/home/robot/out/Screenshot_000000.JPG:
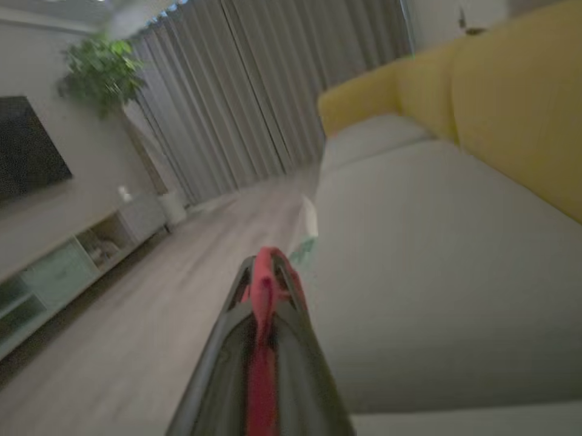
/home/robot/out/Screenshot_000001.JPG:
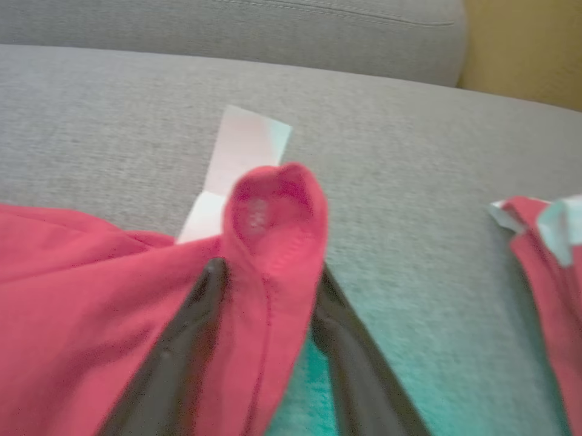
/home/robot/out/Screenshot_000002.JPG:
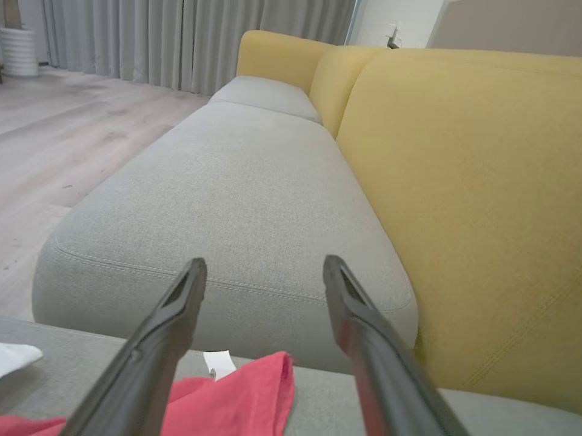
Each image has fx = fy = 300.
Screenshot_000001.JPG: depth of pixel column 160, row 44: 31 centimetres.
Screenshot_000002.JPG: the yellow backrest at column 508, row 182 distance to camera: 41 centimetres.
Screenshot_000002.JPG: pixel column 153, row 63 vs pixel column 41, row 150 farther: Pixel column 153, row 63.
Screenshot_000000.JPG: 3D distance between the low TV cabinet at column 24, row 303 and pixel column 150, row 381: 125 centimetres.
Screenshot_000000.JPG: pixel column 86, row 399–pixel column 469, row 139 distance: 178 centimetres.
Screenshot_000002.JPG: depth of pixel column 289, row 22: 289 centimetres.
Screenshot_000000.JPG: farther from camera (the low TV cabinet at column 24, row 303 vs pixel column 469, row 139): The low TV cabinet at column 24, row 303.
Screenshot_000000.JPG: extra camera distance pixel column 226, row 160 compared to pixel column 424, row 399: 318 centimetres.
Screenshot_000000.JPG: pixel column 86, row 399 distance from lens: 106 centimetres.
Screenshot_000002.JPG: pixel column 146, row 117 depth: 204 centimetres.
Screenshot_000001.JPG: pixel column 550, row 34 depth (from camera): 34 centimetres.
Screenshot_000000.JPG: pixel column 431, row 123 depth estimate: 154 centimetres.
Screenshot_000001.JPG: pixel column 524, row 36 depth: 36 centimetres.
